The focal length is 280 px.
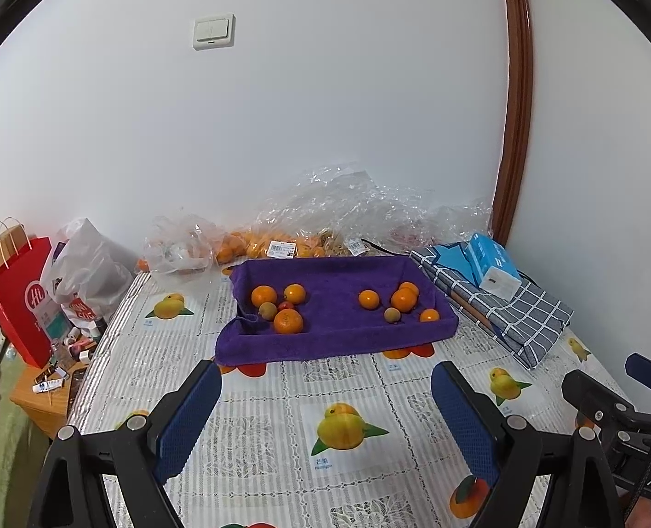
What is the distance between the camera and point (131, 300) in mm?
435

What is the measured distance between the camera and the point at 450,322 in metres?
0.395

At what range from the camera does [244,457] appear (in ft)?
0.756

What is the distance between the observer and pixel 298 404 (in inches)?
11.76

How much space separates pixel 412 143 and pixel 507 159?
1.034ft

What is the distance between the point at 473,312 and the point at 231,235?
0.524m

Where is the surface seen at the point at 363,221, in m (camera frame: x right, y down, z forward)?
(0.087, -0.097, 0.644)

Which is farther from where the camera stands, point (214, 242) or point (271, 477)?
point (214, 242)

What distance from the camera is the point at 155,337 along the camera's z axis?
36.7 cm

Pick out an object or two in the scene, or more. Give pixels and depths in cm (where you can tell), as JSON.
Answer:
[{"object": "red paper bag", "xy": [18, 297]}, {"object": "purple cloth-lined tray", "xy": [331, 339], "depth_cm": 36.0}, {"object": "blue tissue pack", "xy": [492, 266], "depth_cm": 46.8}]

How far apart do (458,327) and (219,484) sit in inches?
16.55

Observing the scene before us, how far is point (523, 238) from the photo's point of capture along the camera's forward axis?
2.248 feet

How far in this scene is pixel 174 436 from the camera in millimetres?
65

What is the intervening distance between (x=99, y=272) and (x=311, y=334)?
1.656 feet

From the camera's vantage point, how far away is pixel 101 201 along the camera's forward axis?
53.9 cm

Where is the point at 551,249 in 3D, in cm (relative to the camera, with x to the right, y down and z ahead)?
(60.8, -5.4, 58.2)

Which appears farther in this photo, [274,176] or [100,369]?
[274,176]

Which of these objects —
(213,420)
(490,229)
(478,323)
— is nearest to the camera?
(213,420)
